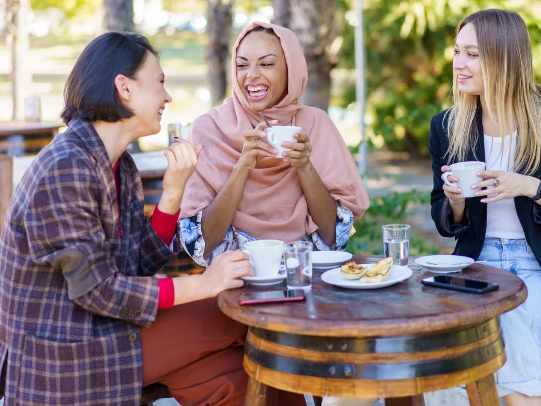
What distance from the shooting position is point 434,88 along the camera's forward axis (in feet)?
37.7

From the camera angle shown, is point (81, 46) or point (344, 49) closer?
point (344, 49)

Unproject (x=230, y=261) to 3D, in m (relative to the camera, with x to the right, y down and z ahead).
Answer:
(-0.12, 0.17, 2.15)

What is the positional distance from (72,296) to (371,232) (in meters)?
3.26

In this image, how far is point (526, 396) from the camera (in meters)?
2.24

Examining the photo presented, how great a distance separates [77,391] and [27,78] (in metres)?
10.00

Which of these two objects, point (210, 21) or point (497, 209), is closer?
point (497, 209)

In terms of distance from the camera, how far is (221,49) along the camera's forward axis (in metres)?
10.7

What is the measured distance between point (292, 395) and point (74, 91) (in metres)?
1.21

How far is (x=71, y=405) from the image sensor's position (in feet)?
6.95

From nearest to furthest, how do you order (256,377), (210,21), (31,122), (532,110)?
1. (256,377)
2. (532,110)
3. (31,122)
4. (210,21)

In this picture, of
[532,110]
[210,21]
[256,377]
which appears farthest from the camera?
[210,21]

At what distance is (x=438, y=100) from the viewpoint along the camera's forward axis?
37.6 ft

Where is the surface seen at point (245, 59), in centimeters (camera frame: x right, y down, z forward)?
(-10, -59, 297)

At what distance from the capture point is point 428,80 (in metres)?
11.5

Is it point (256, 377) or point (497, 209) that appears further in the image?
point (497, 209)

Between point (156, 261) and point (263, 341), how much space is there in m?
0.77

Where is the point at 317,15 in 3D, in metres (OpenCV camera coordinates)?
(0.45, -1.79, 6.88)

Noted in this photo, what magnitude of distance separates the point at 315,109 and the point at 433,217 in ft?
2.35

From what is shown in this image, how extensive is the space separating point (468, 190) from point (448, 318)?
0.74 m

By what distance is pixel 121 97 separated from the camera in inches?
88.4

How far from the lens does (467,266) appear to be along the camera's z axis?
2.28 metres

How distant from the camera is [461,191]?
2.40 m
